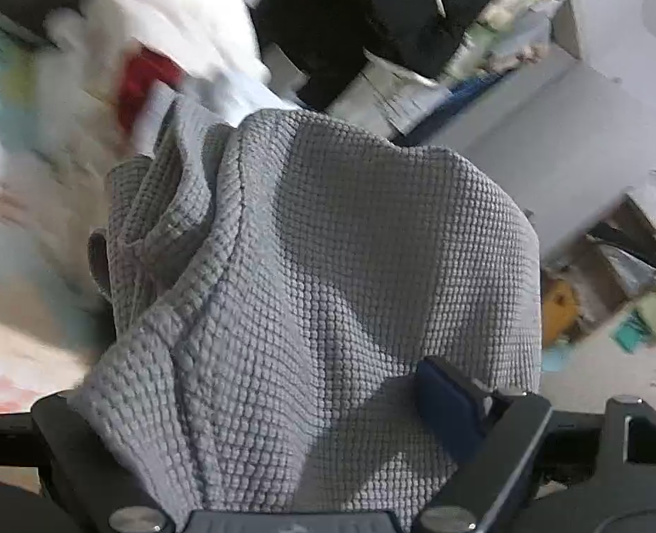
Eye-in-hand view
From where this photo was taken, how far away is the spot at pixel 163,37?
a. 0.4 meters b. 0.8 meters

a

Between the spot at pixel 609,29 and the spot at pixel 604,283, what's the distance?
a. 1.5 meters b. 2.8 meters

a

From the camera's point of view, how much farther is the spot at pixel 535,94 than the spot at pixel 604,283?
a. 0.3 meters b. 0.5 meters c. 0.9 meters

b

If you stretched a string from the spot at pixel 610,161 straight to the spot at pixel 6,189, how long would it be?
a. 3.0 meters b. 1.4 meters c. 2.1 meters

a

Now find how far the spot at pixel 535,94 is from the spot at pixel 64,279.
a. 3.3 meters b. 4.9 meters

a

Does the spot at pixel 64,279 or the spot at pixel 610,161 sit farther from the camera?
a. the spot at pixel 64,279 b. the spot at pixel 610,161

b

